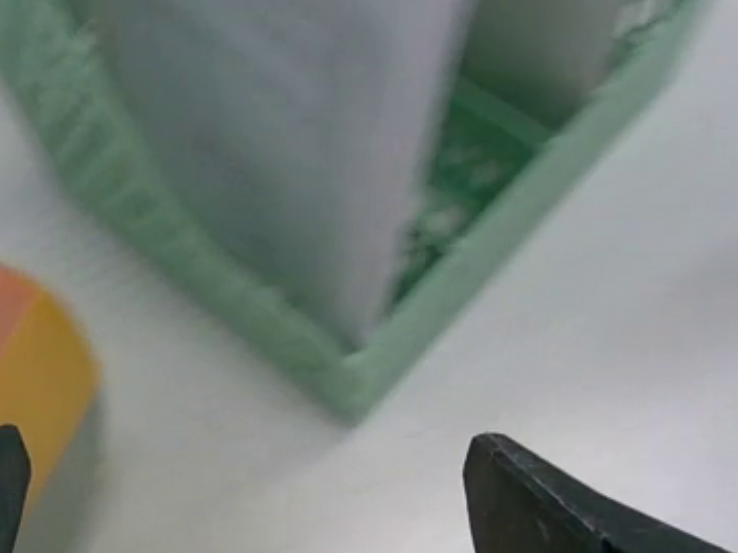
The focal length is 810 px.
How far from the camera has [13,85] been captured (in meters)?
0.38

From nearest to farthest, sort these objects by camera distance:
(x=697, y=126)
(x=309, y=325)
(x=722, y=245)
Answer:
(x=309, y=325)
(x=722, y=245)
(x=697, y=126)

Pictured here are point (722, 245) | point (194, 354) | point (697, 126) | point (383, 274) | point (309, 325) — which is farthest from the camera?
point (697, 126)

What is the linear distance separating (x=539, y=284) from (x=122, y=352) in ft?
0.84

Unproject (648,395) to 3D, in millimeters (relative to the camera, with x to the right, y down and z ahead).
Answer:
(156, 68, 472)

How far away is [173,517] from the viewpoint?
16.73 inches

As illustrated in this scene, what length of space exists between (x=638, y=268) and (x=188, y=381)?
0.28m

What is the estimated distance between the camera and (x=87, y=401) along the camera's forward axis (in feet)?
1.22

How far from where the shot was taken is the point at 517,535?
120mm

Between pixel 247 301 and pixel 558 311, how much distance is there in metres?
0.20

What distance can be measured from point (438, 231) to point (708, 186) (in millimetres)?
203

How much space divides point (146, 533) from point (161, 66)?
0.795ft

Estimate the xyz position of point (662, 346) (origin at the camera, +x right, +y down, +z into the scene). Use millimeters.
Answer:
(169, 42, 488)

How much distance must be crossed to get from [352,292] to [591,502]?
0.870 ft

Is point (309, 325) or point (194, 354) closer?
point (309, 325)

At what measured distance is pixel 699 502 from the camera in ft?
1.45

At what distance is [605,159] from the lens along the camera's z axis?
0.56 meters

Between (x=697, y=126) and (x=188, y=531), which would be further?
(x=697, y=126)

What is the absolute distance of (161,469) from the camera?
17.23 inches

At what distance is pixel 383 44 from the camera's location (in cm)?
26.6

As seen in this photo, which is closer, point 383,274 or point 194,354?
point 383,274

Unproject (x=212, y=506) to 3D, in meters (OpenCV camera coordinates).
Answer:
(-0.086, 0.127, 0.429)

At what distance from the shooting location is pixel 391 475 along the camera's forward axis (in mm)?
443
